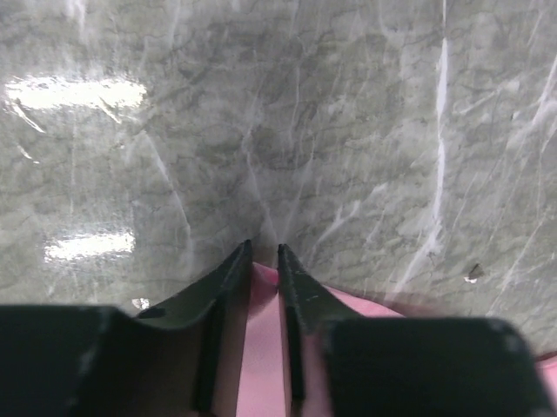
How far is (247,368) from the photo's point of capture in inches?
6.73

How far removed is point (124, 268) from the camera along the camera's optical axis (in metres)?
0.142

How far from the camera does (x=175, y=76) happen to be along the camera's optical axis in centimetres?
12.3

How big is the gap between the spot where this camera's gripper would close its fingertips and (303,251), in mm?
21

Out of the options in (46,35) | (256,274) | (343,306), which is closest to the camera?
(343,306)

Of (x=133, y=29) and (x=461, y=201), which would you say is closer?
(x=133, y=29)

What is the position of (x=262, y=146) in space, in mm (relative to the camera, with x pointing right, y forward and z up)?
(-6, 139, 26)

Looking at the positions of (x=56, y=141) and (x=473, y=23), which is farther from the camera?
(x=473, y=23)

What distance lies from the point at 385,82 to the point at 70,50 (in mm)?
119

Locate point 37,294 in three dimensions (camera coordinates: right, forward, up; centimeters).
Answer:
(-9.7, 13.7, -3.4)

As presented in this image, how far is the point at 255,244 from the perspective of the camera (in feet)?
0.502

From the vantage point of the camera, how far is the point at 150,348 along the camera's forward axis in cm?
4.4

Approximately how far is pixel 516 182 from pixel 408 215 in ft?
0.214

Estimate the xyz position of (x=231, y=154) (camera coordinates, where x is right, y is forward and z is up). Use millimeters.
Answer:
(-19, 137, 23)

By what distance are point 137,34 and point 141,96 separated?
21mm

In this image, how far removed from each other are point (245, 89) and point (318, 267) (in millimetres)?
88

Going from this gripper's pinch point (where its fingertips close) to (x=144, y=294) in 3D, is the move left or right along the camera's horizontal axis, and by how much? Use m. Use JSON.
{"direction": "left", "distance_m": 0.052}

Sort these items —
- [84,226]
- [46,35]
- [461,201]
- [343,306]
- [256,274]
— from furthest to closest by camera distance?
[461,201]
[256,274]
[84,226]
[46,35]
[343,306]

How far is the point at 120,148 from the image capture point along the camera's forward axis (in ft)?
0.416

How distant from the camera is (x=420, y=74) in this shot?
0.146 meters

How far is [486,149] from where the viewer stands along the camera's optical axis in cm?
16.8

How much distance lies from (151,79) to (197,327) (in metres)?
0.097

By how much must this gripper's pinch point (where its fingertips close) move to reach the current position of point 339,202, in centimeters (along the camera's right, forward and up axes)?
(3.5, 0.7, 2.1)

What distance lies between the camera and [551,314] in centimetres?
22.3

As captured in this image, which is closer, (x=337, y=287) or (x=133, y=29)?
(x=133, y=29)

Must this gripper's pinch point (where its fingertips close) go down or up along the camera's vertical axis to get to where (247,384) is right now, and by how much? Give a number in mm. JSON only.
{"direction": "down", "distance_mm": 72}

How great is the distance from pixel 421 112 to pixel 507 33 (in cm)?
5.2
